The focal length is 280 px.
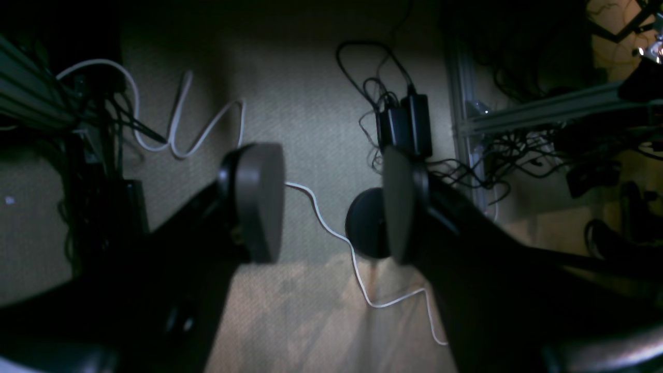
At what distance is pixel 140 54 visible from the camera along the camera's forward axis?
628mm

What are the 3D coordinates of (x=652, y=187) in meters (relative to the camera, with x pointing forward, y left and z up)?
(1.488, -1.713, -0.002)

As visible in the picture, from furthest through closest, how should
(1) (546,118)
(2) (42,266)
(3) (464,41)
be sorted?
(3) (464,41) → (1) (546,118) → (2) (42,266)

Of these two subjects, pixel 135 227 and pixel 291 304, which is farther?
pixel 291 304

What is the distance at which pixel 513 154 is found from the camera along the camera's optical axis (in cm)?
100.1

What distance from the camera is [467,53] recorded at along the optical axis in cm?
96.0

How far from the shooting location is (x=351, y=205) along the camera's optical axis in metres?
0.832

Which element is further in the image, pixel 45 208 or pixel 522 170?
pixel 522 170

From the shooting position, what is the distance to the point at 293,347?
2.529 feet

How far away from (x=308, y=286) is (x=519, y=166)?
87.5cm

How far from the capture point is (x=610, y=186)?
134.0cm

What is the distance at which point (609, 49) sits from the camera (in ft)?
4.340

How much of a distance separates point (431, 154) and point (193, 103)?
67.7 centimetres

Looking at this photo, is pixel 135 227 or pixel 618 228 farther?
pixel 618 228

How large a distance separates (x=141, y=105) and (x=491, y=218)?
1.125 m

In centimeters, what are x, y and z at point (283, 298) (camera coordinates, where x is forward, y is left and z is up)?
(75.9, 13.3, -29.7)

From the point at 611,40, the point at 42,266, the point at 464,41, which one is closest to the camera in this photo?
the point at 42,266

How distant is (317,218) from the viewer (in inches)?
31.28

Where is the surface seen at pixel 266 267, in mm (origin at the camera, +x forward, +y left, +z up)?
(742, 174, -210)

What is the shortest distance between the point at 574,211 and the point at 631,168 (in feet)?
1.696

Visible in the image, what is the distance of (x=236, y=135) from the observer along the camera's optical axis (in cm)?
71.0

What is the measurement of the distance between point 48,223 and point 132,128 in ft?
0.833

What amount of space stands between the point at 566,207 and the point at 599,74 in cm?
64.3
